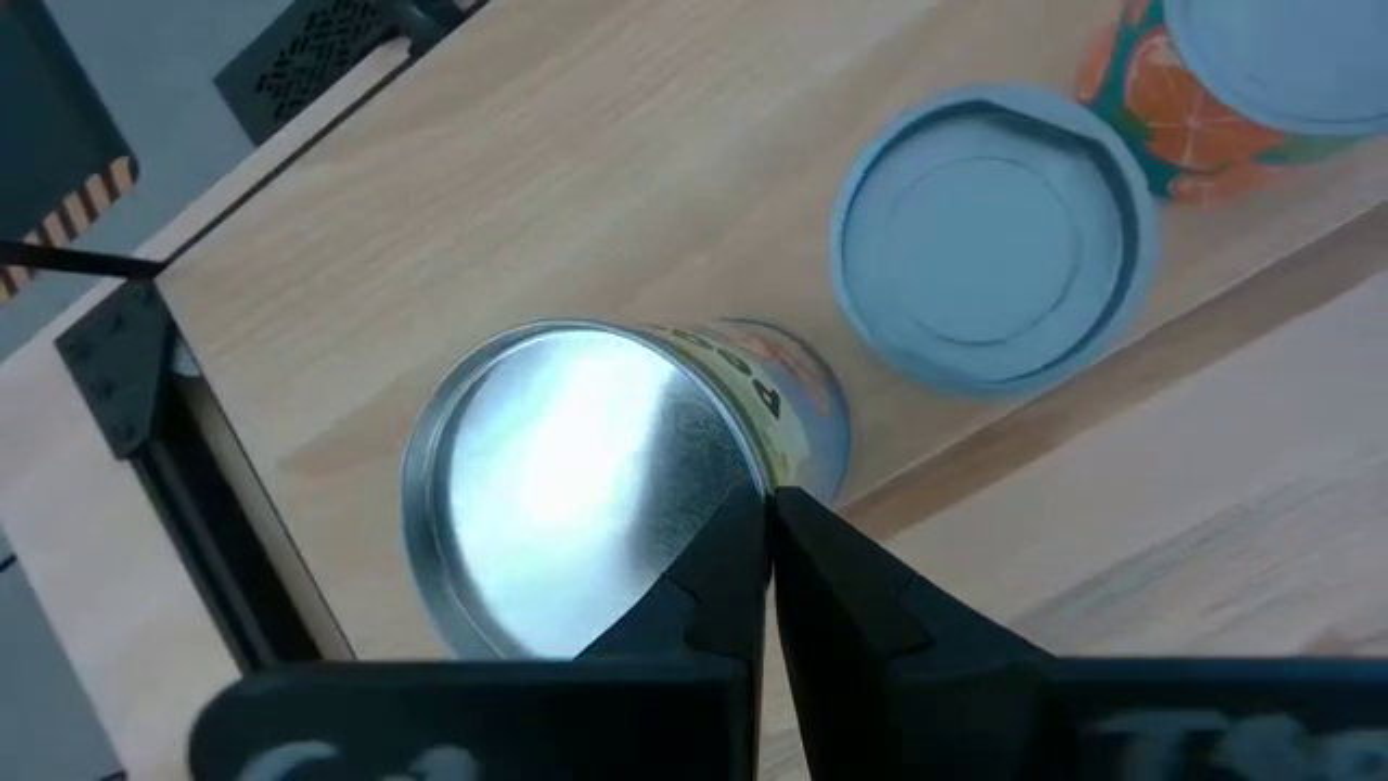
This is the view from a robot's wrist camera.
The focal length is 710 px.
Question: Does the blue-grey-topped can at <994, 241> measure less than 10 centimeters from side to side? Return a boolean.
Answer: True

